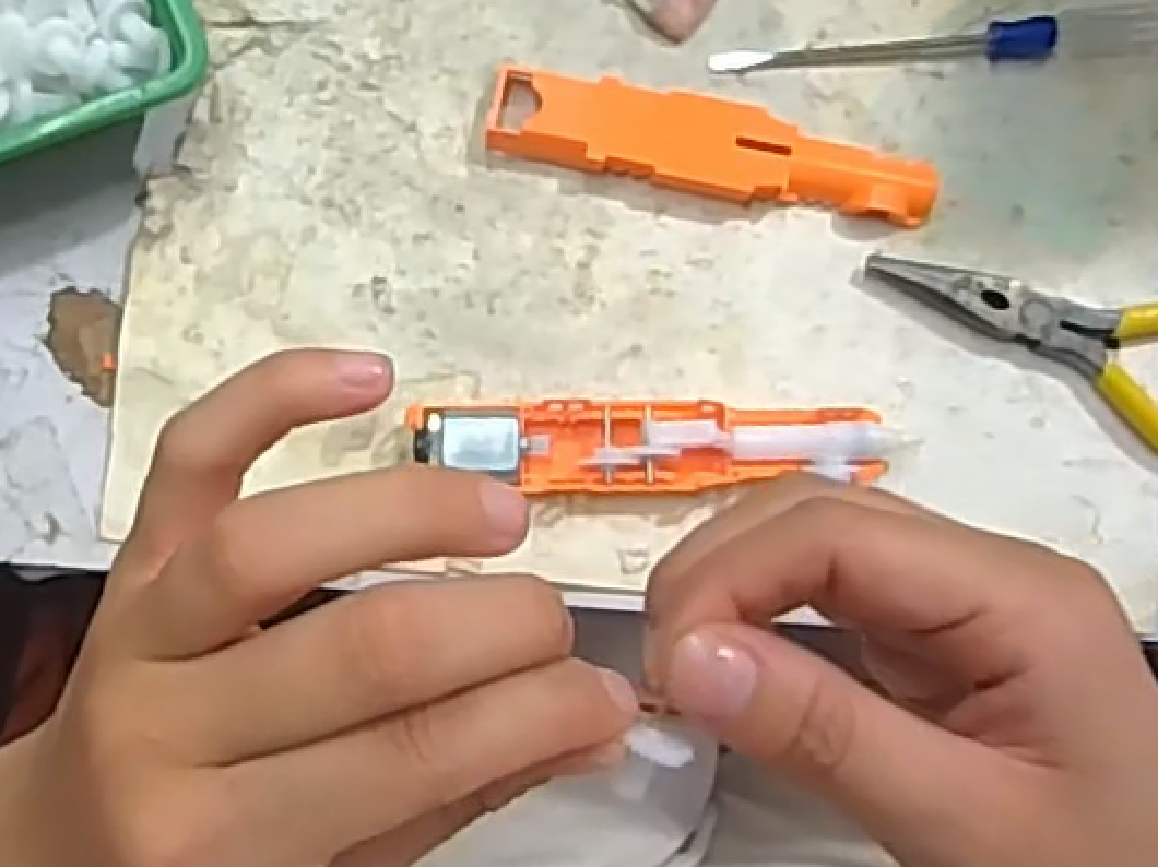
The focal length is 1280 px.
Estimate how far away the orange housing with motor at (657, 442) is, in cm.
33.1
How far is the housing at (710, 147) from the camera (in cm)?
34.3
